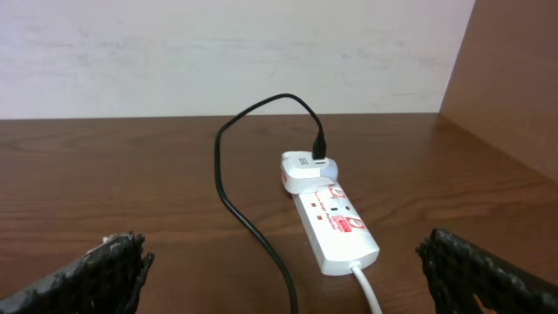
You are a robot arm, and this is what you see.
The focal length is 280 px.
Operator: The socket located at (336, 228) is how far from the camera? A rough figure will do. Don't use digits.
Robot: twelve inches
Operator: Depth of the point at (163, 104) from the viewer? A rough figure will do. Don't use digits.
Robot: twenty-two inches
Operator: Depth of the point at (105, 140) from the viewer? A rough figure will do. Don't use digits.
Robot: nineteen inches
